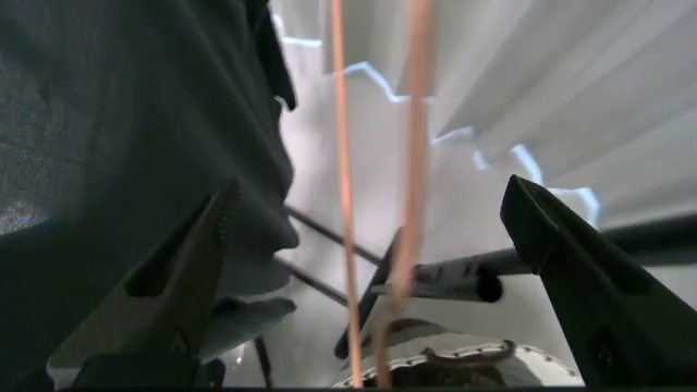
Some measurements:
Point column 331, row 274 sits 1004 mm from the camera.
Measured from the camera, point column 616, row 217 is 1077 mm away.
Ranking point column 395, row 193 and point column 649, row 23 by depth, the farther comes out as point column 395, row 193.
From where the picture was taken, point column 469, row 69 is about 883 mm away.
